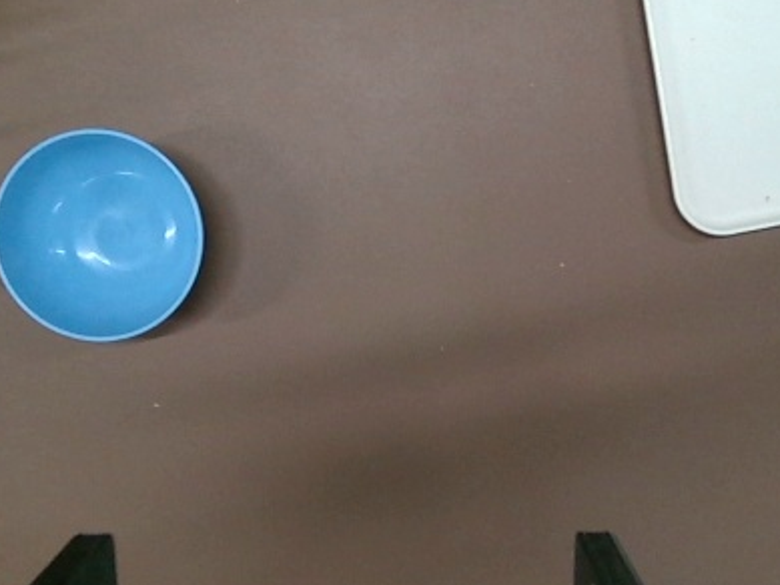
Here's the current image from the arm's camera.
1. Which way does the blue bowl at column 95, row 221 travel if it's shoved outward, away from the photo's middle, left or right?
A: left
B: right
A: left
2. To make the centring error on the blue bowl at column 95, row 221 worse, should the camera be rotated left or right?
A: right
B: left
A: right
